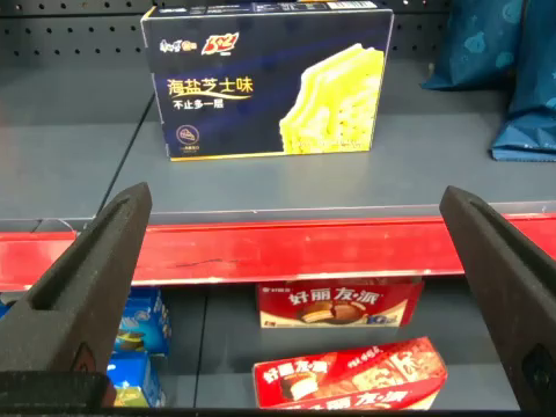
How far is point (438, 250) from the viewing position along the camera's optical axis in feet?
0.810

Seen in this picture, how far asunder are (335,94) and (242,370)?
0.459m

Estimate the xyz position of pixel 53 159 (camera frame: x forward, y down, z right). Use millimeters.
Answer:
(295, -39, -178)

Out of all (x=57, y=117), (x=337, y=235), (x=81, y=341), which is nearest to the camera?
(x=81, y=341)

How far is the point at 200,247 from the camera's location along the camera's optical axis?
0.785 feet

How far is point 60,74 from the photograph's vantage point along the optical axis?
1.404 ft

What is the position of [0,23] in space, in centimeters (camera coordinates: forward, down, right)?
(42.4, -21.2, -31.8)

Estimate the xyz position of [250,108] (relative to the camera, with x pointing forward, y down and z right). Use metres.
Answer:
(0.264, -0.070, -0.019)

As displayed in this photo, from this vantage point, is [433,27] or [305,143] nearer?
[305,143]

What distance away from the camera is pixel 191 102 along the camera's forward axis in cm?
25.8

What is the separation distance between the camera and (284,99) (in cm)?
26.2

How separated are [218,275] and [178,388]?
0.391 meters

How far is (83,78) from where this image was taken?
16.49 inches

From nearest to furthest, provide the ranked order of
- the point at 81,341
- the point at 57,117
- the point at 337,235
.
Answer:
the point at 81,341 < the point at 337,235 < the point at 57,117

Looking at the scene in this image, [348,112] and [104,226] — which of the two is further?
[348,112]

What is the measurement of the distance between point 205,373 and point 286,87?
1.544 ft

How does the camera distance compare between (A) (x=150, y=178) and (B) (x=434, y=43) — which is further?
(B) (x=434, y=43)

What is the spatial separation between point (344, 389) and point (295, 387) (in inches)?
2.23

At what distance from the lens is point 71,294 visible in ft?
0.261

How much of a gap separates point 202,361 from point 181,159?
1.336 feet

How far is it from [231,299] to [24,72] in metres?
0.445

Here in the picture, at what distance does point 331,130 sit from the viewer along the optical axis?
0.923ft

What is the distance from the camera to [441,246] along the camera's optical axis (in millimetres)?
245
